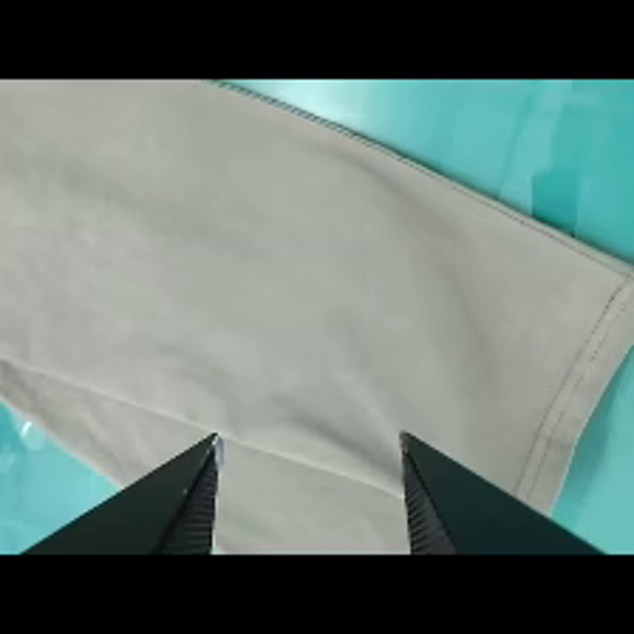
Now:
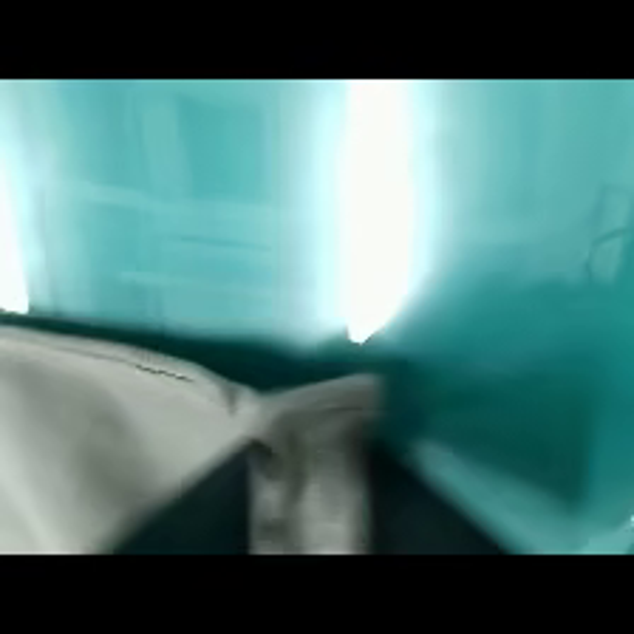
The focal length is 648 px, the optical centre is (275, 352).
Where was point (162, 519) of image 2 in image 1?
on the gripper
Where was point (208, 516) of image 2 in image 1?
on the gripper
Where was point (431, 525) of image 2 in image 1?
on the gripper
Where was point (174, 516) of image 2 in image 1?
on the gripper
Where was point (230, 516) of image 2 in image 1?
on the gripper
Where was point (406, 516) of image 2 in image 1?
on the gripper
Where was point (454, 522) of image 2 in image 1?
on the gripper
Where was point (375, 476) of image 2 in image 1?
on the gripper
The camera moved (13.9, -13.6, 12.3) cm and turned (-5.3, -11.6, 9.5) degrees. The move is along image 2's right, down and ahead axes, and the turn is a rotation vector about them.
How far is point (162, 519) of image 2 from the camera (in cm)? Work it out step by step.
Same point in image 1: it moves with the camera, so can't triangulate
Estimated depth ≈ 11.8 cm
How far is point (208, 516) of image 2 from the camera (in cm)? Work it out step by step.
Same point in image 1: it moves with the camera, so can't triangulate
Estimated depth ≈ 11.9 cm
